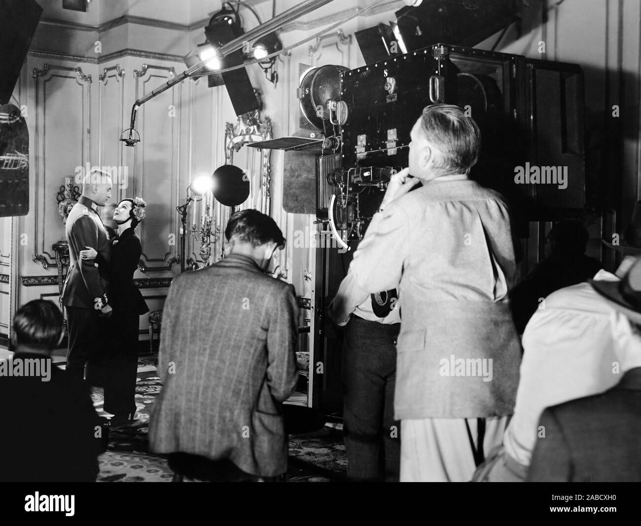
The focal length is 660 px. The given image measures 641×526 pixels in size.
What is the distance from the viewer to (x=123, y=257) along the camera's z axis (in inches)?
173

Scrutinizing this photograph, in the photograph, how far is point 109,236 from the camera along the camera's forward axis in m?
4.77

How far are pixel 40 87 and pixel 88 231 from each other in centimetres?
326

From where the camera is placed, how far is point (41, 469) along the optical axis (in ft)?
7.73

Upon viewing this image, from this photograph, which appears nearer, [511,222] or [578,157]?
[511,222]

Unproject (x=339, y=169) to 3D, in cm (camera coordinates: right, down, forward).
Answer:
(10, -46, 326)

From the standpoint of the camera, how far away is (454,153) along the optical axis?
2.06 metres

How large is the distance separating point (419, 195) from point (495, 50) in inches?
92.8

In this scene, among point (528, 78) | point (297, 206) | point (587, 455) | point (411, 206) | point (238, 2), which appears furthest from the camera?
point (238, 2)

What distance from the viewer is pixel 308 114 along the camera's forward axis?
12.4 ft

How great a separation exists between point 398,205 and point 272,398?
76cm

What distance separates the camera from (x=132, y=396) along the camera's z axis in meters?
4.39

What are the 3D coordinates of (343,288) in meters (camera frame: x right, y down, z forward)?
(0.10, 0.11, 2.74)

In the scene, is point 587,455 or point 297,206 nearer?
point 587,455

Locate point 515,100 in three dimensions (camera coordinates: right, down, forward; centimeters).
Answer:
(85, -71, 286)

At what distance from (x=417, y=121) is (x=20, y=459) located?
72.8 inches

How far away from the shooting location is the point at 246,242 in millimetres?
2201

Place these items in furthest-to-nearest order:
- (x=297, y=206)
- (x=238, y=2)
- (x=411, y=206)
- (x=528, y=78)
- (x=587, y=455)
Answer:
(x=238, y=2) > (x=297, y=206) > (x=528, y=78) > (x=411, y=206) > (x=587, y=455)

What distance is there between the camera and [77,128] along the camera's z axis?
272 inches

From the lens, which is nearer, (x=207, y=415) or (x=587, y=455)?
(x=587, y=455)

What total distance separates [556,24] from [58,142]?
5.12 meters

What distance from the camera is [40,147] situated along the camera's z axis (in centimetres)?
671

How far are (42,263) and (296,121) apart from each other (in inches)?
120
